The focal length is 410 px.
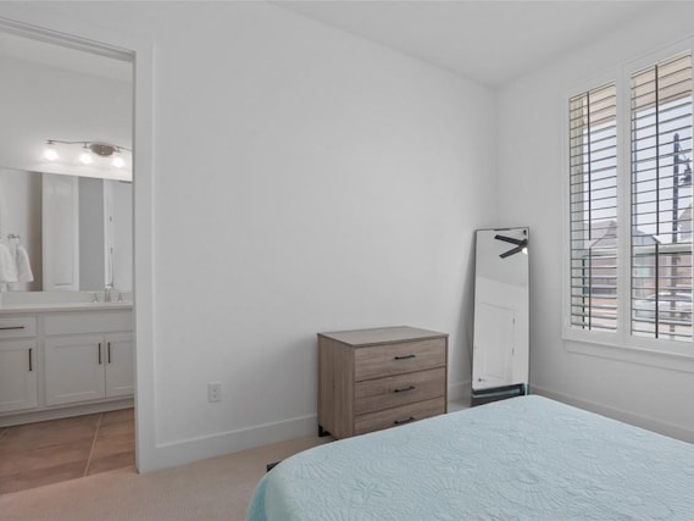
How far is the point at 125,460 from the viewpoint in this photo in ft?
8.23

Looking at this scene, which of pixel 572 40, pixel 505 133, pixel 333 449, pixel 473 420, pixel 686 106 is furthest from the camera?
pixel 505 133

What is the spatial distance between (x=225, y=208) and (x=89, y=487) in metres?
1.68

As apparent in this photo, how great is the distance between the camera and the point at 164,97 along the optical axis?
2.37 meters

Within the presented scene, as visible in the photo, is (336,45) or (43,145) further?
(43,145)

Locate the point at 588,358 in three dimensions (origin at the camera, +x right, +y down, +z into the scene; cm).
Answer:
(185, 75, 309)

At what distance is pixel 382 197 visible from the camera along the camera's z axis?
3178mm

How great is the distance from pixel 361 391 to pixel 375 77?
7.55ft

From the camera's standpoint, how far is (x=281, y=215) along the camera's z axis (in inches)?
107

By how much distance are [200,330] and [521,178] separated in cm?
294

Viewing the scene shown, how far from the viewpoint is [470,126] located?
371cm

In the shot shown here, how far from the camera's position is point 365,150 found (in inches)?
122

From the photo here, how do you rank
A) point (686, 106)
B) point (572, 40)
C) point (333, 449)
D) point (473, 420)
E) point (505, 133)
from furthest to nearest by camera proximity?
1. point (505, 133)
2. point (572, 40)
3. point (686, 106)
4. point (473, 420)
5. point (333, 449)

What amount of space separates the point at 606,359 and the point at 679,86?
1881mm

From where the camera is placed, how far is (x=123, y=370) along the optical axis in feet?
11.3

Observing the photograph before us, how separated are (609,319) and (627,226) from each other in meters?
0.67

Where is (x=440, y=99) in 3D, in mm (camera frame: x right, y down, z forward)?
(813, -1392, 3510)

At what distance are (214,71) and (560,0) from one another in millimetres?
2248

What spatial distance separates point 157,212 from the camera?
2.35 meters

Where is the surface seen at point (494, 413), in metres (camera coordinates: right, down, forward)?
(0.60, 0.62, 1.64)

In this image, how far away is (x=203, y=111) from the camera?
247cm

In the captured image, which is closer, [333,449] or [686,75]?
[333,449]
